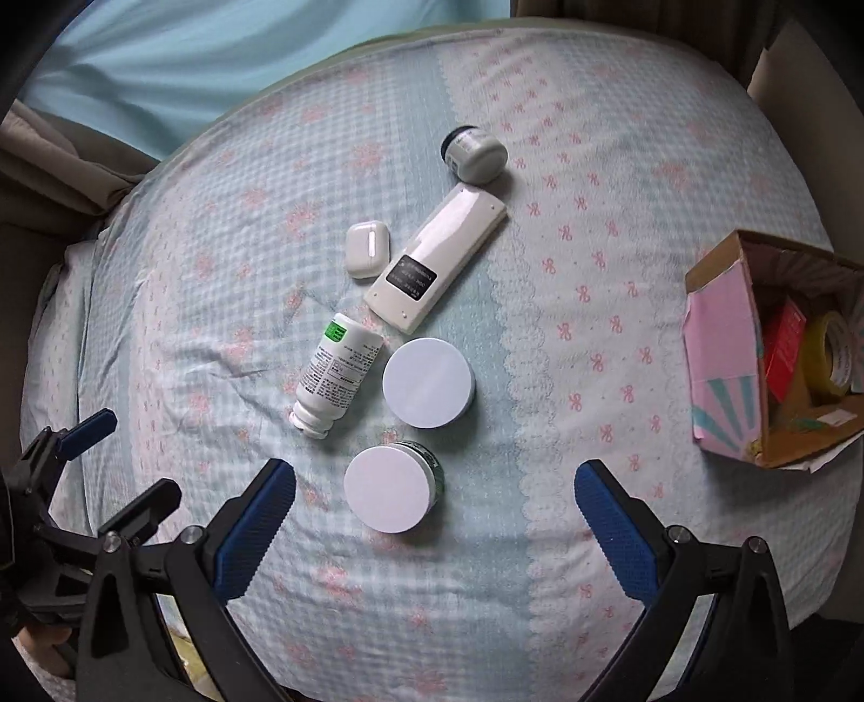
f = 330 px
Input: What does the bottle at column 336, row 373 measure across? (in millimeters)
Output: It measures about 48 millimeters.
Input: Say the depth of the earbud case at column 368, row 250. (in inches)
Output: Roughly 11.7 inches.
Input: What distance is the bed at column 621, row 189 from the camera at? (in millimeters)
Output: About 259 millimeters.
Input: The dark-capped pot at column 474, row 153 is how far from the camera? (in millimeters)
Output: 250 millimeters or so.
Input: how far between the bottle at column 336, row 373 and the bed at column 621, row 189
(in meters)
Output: I'd say 0.327 meters.
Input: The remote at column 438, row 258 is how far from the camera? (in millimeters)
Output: Approximately 278 millimeters.
